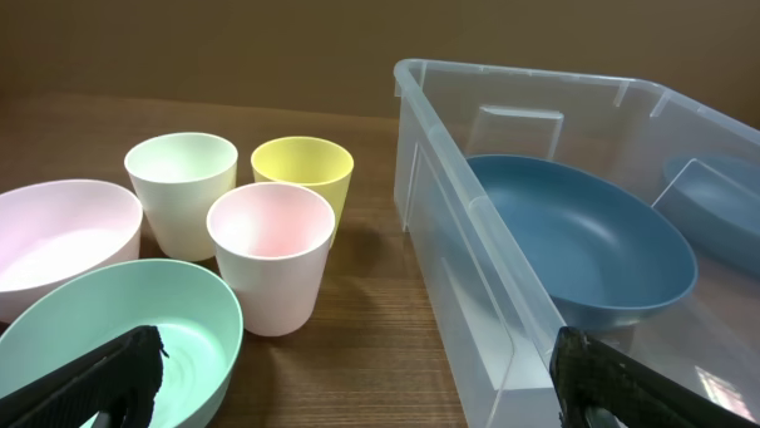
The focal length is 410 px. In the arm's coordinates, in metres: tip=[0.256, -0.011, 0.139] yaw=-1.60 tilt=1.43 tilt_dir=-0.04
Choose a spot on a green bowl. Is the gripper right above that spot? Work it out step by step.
Green bowl: pixel (164, 294)
Going straight down, the gripper lands: below the image
Offset right in the image ≈ -0.114 m
Offset up in the image ≈ 0.123 m
Image right, in the arm's axes = (cos(yaw), sin(yaw)) = (cos(-1.60), sin(-1.60)) = (-0.029, -1.000)
Image up, in the arm's axes = (-sin(yaw), cos(yaw)) = (1.000, -0.029)
Move = offset right · image right + offset up · image up = -0.114 · (-0.029, -1.000) + 0.123 · (1.000, -0.029) = (0.126, 0.110) m
New position = tip + move = (0.256, -0.011) + (0.126, 0.110) = (0.382, 0.099) m
Length of the move = √(0.126² + 0.110²) = 0.167 m
Lined up (within 0.02 m)? 0.167 ≥ 0.02, so no
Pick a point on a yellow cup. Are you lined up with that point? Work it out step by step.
Yellow cup: pixel (301, 160)
Going straight down, the gripper lands: below the image
Offset right in the image ≈ -0.041 m
Offset up in the image ≈ 0.242 m
Image right, in the arm's axes = (cos(yaw), sin(yaw)) = (cos(-1.60), sin(-1.60)) = (-0.029, -1.000)
Image up, in the arm's axes = (-sin(yaw), cos(yaw)) = (1.000, -0.029)
Move = offset right · image right + offset up · image up = -0.041 · (-0.029, -1.000) + 0.242 · (1.000, -0.029) = (0.243, 0.034) m
New position = tip + move = (0.256, -0.011) + (0.243, 0.034) = (0.499, 0.023) m
Length of the move = √(0.243² + 0.034²) = 0.245 m
Lined up (within 0.02 m)? 0.245 ≥ 0.02, so no
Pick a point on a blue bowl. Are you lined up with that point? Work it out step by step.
Blue bowl: pixel (711, 203)
Going straight down, the gripper lands: below the image
Offset right in the image ≈ 0.306 m
Offset up in the image ≈ 0.223 m
Image right, in the arm's axes = (cos(yaw), sin(yaw)) = (cos(-1.60), sin(-1.60)) = (-0.029, -1.000)
Image up, in the arm's axes = (-sin(yaw), cos(yaw)) = (1.000, -0.029)
Move = offset right · image right + offset up · image up = 0.306 · (-0.029, -1.000) + 0.223 · (1.000, -0.029) = (0.214, -0.312) m
New position = tip + move = (0.256, -0.011) + (0.214, -0.312) = (0.470, -0.323) m
Length of the move = √(0.214² + (-0.312)²) = 0.378 m
Lined up (within 0.02 m)? 0.378 ≥ 0.02, so no
